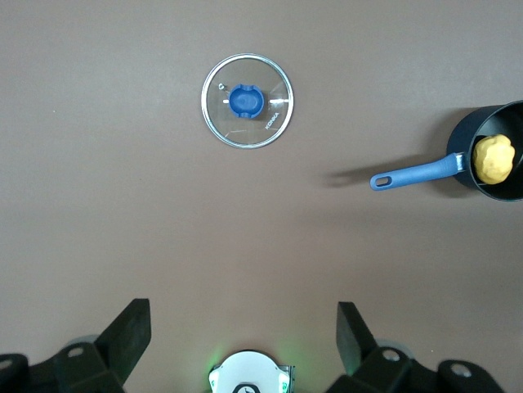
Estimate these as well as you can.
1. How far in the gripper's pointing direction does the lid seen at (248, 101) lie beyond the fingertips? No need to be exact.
Approx. 40 centimetres.
